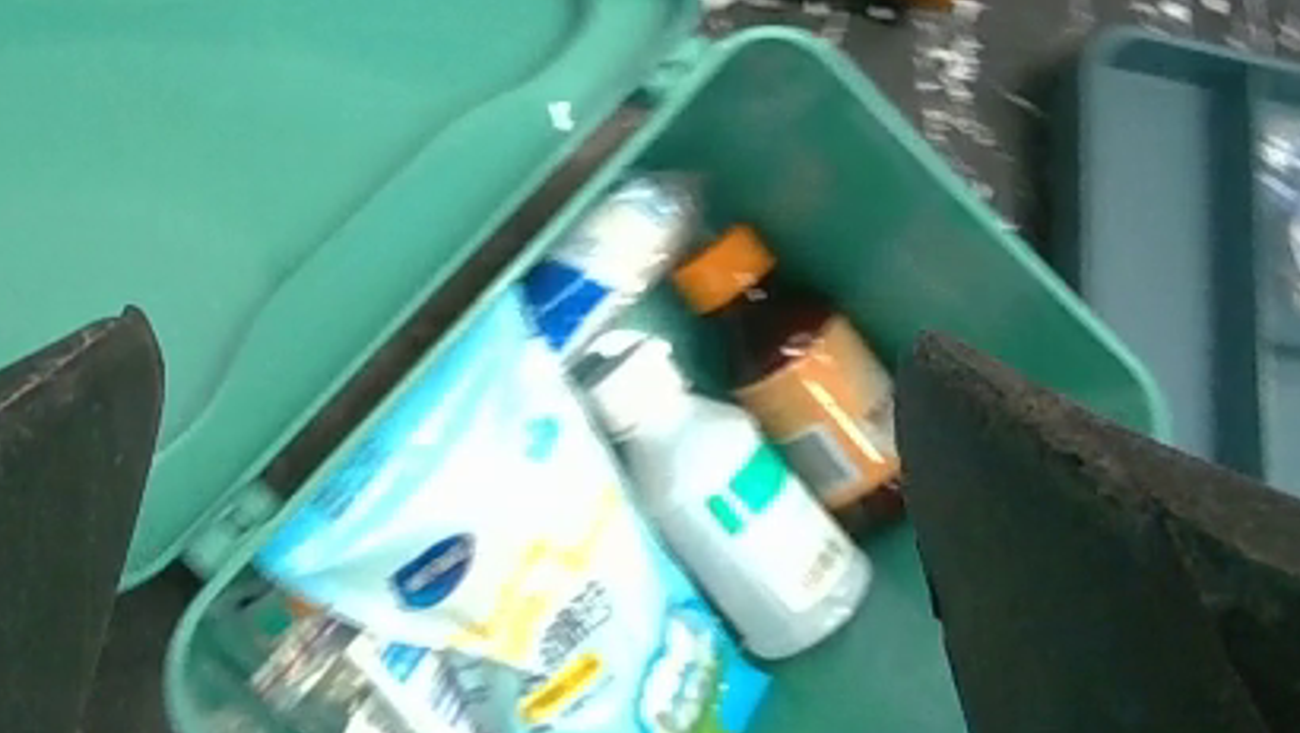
(1) The white bottle seen at (730,509) — how long is it?
Solution: 9.8 cm
(2) The white bottle seen at (730,509): how wide?
Solution: 4.1 cm
(3) How far back from the lens is the white bottle seen at (730,509)?
Solution: 36.0 cm
(4) Looking at this photo, what's the depth of the brown bottle seen at (806,379)?
Solution: 37.6 cm
